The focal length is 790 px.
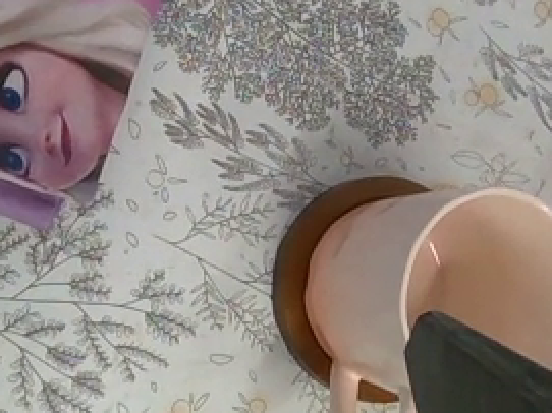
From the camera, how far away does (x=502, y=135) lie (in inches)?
17.02

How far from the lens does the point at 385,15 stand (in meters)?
0.406

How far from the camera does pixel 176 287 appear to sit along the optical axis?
1.162 feet

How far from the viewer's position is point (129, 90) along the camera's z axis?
32.8 centimetres

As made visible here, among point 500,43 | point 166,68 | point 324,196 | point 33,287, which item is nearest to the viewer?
point 33,287

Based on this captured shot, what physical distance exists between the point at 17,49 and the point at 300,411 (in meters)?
0.208

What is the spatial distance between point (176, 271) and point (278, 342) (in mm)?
61

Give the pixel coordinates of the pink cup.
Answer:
(459, 308)

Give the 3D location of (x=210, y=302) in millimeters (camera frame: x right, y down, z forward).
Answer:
(-30, 44, 361)

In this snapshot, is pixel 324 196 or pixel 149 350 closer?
pixel 149 350

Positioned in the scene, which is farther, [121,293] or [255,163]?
[255,163]

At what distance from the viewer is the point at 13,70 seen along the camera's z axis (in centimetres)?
30.7

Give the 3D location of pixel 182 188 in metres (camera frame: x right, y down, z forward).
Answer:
(-0.043, -0.008, 0.358)

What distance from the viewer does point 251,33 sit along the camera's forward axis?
1.231 ft

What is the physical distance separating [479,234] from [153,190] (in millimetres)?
147

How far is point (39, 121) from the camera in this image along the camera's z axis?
1.012 ft

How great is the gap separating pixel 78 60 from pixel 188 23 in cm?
6.5

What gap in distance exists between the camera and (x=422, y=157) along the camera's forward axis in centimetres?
41.1
